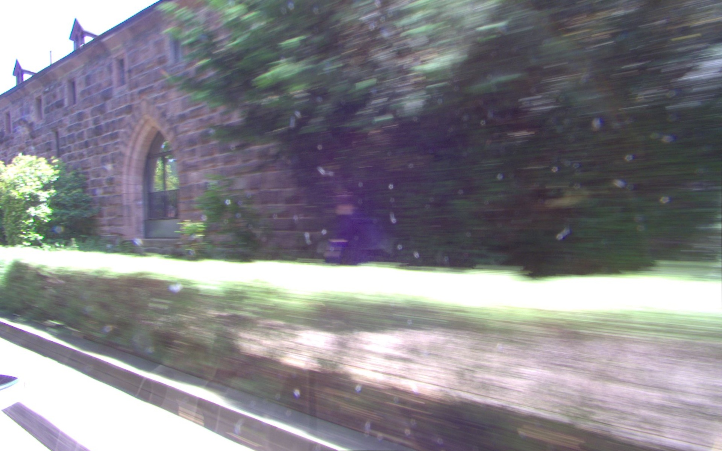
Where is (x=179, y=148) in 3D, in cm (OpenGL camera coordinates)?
(-639, 283, -1296)

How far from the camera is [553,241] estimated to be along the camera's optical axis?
5.02 meters

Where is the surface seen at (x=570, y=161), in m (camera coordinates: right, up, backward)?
(2.76, 0.90, -4.87)

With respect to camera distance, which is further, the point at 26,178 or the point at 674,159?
the point at 26,178

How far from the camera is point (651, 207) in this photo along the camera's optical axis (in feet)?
14.5

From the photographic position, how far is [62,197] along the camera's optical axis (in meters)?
15.6

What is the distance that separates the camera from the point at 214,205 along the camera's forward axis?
27.8 feet

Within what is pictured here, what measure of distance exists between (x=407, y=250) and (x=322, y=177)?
119 inches

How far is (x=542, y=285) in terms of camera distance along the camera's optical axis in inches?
270

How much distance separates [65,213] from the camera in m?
15.3

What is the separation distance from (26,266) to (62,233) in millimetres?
13656

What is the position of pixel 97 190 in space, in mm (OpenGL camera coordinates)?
(-11499, 1772, -16112)

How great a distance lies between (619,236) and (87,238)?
19.1 meters

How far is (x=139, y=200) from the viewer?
15.3m

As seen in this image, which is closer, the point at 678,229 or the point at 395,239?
the point at 678,229

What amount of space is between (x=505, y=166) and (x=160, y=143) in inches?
615

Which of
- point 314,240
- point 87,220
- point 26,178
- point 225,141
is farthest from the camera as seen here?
point 87,220

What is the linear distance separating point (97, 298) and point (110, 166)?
14.6 metres

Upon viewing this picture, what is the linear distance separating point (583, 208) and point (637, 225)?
68 cm

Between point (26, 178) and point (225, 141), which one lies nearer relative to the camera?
point (225, 141)

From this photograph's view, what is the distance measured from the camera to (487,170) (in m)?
5.36

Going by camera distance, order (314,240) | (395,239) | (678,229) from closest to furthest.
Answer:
(678,229) → (395,239) → (314,240)

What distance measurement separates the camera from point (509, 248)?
7337 mm
